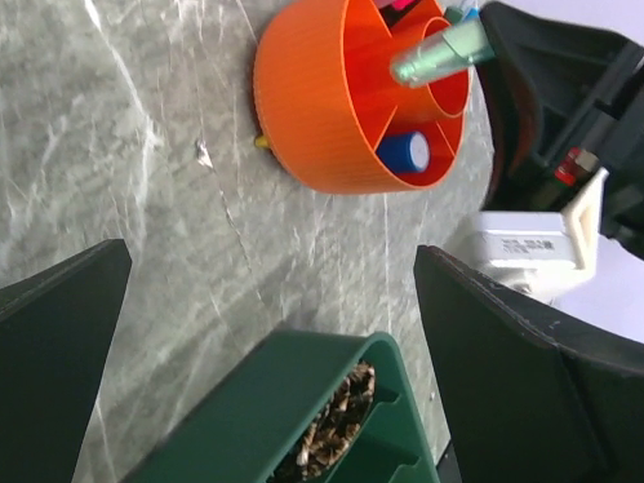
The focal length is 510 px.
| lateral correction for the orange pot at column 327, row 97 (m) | 0.025 to the right |
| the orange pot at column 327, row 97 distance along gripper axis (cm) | 14.5 |
